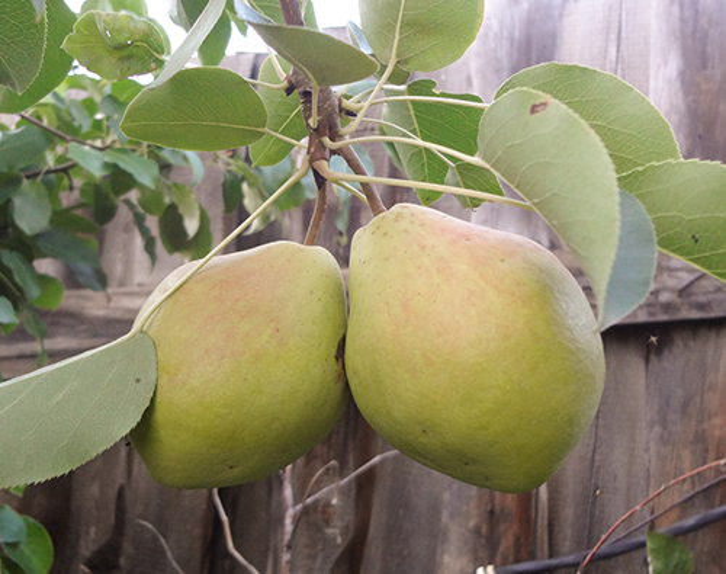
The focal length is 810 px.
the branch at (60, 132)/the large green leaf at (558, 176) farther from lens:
branch
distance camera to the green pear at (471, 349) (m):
0.232
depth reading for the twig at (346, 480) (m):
0.525
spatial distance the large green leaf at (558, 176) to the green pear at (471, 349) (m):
0.054
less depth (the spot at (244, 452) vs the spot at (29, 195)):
spot at (244, 452)
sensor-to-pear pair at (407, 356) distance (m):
0.240
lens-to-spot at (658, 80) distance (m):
0.575
